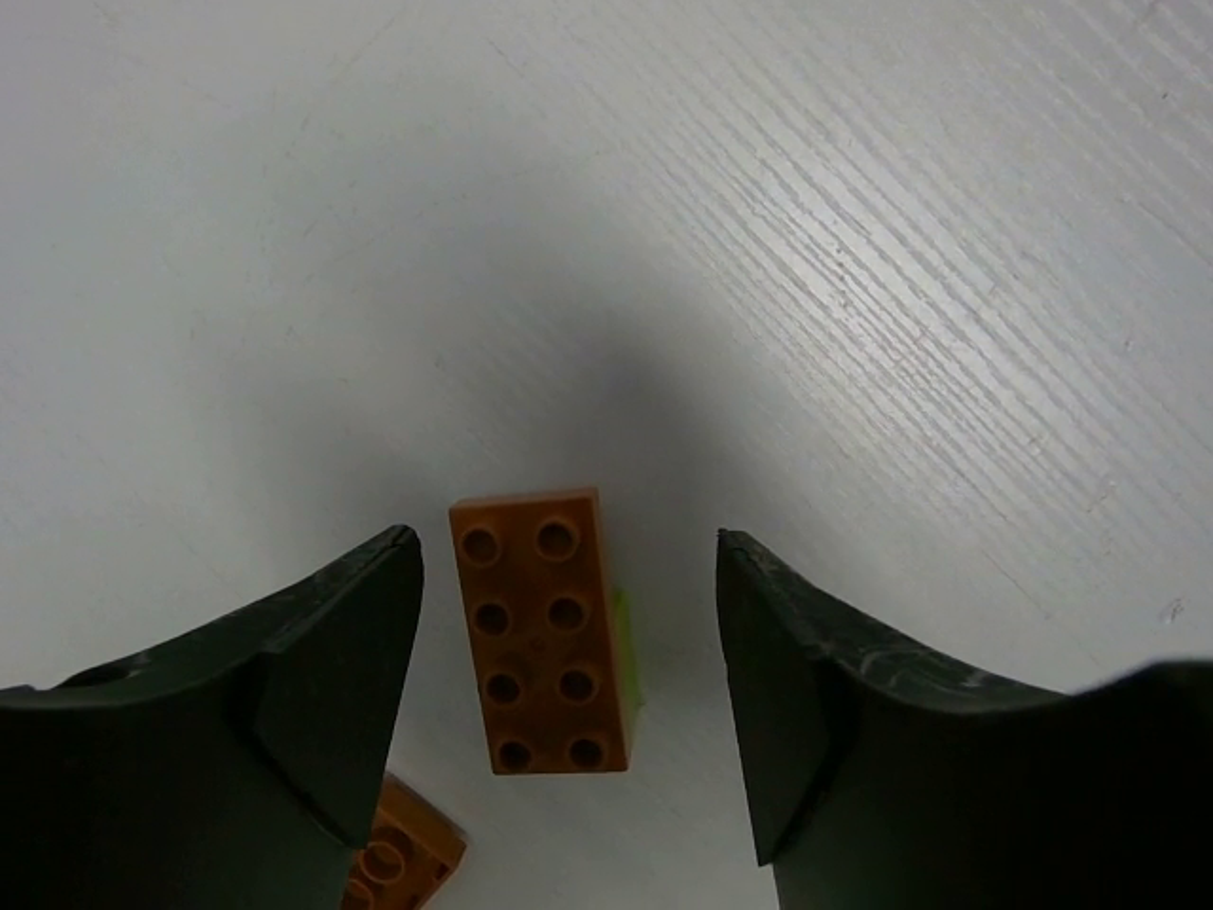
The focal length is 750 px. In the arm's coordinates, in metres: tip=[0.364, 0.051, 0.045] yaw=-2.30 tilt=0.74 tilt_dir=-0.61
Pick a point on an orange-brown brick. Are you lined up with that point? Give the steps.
Orange-brown brick: pixel (527, 550)
Going straight down, the gripper lands at: (569, 539)
Error right in the picture: about -0.009 m
Error up in the picture: about -0.003 m
Picture right, in the arm's axes = (cos(yaw), sin(yaw)) = (cos(-2.30), sin(-2.30)) = (-0.666, -0.746)
Picture up, in the arm's axes = (-sin(yaw), cos(yaw)) = (0.746, -0.666)
Move = error right * picture right + error up * picture up = -0.009 * (-0.666, -0.746) + (-0.003) * (0.746, -0.666) = (0.004, 0.009) m
Goal = tip + move = (0.364, 0.051) + (0.004, 0.009) = (0.368, 0.060) m
Distance to move = sqrt(0.004^2 + 0.009^2) = 0.010 m
Lined up (within 0.02 m)? 0.010 < 0.02, so yes
